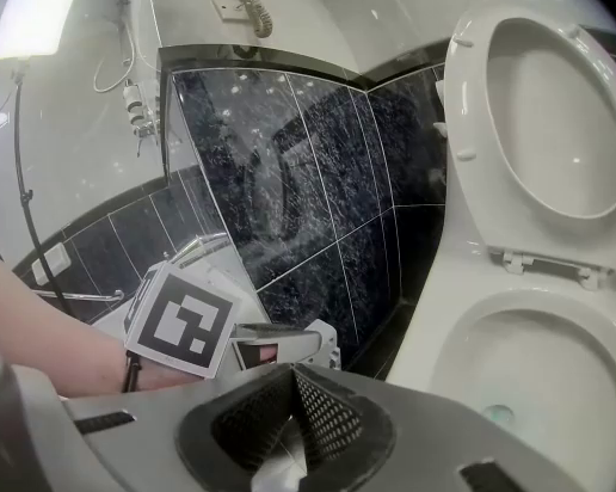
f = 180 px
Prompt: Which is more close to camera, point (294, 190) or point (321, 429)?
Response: point (321, 429)

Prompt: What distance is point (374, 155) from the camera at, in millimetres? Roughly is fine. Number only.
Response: 535

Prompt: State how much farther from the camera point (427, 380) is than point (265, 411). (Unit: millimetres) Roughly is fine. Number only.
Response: 64

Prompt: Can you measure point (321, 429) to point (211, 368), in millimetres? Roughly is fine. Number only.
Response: 84

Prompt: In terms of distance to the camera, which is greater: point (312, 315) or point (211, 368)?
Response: point (312, 315)

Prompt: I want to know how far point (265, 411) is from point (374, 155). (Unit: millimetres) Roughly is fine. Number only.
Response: 638

